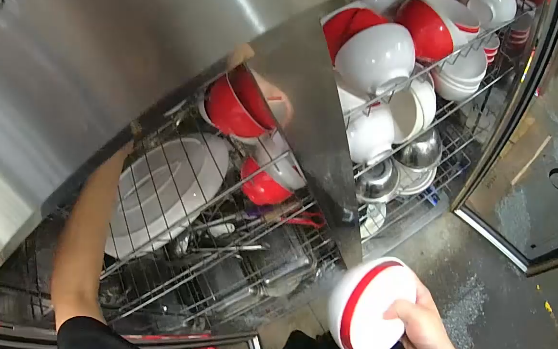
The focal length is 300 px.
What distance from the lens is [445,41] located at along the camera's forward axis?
0.374 meters

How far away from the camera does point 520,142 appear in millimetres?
1360

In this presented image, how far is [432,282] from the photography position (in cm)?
129.9

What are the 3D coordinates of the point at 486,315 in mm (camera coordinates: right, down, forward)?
(1077, 673, 1098)

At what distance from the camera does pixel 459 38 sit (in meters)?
0.343

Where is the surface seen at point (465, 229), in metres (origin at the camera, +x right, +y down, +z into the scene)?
(0.999, 0.266, 1.324)

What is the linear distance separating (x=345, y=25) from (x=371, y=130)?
0.180m

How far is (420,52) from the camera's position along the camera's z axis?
1.333ft

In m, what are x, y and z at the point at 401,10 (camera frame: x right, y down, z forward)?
(0.195, -0.256, 0.383)

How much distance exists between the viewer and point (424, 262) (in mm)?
1345

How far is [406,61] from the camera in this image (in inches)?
13.80

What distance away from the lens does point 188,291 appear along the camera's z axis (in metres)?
0.971

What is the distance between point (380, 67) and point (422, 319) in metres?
0.316

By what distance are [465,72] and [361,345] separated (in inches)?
22.43

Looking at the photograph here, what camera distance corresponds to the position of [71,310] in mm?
258
